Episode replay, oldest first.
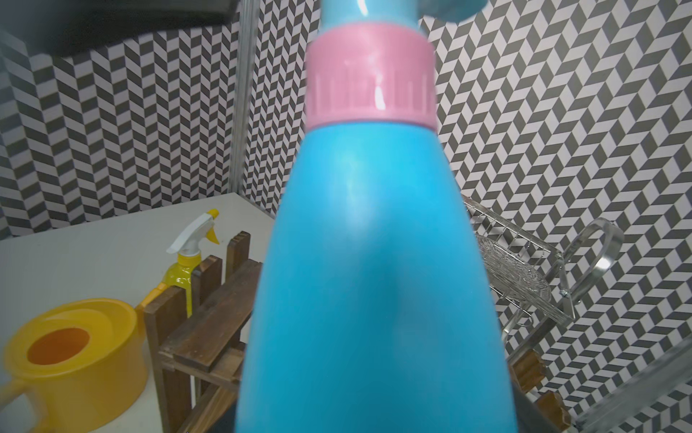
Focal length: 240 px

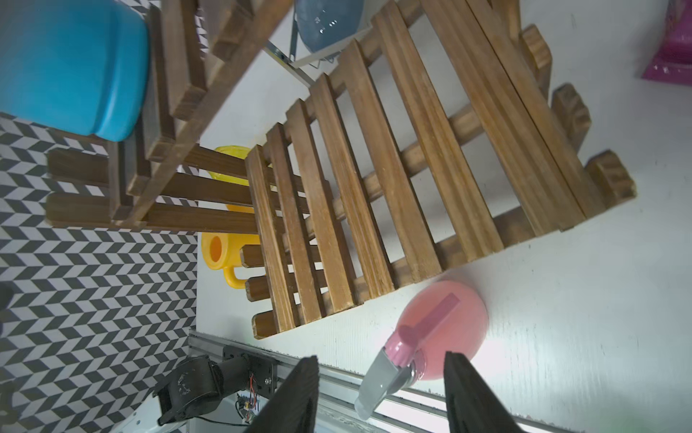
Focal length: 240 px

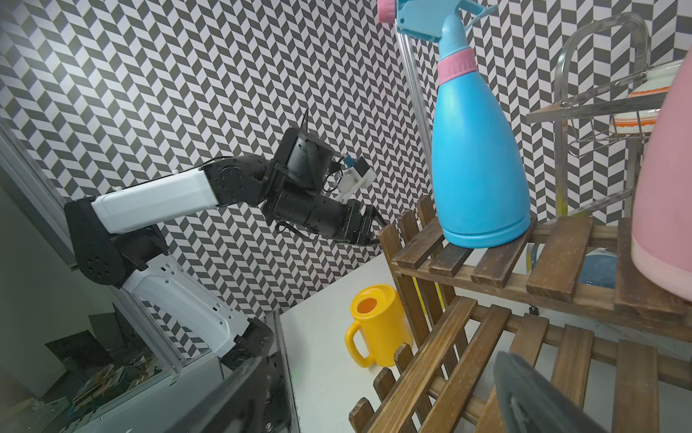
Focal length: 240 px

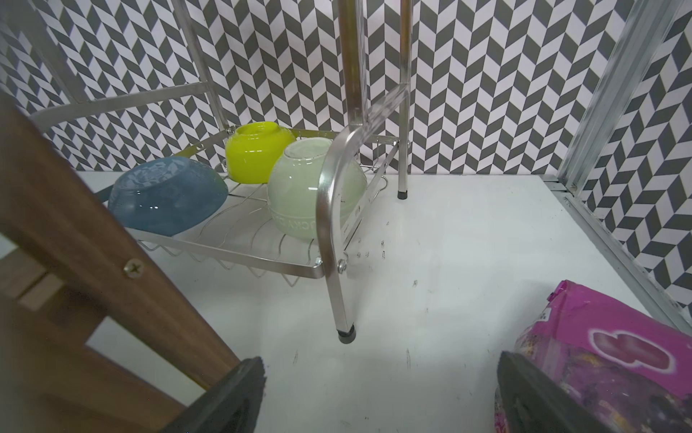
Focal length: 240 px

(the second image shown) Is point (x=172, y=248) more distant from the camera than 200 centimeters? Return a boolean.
false

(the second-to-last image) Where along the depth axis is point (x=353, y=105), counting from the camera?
about 79.0 centimeters

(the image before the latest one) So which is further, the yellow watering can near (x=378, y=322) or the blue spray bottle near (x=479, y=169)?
the yellow watering can

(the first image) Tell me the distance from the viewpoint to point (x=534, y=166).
about 46.1 centimeters

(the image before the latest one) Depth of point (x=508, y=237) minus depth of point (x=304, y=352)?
about -35.1 centimeters

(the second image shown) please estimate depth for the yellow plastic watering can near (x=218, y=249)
about 40.1 centimeters

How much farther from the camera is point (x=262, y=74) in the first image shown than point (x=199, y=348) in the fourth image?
51.8 centimeters

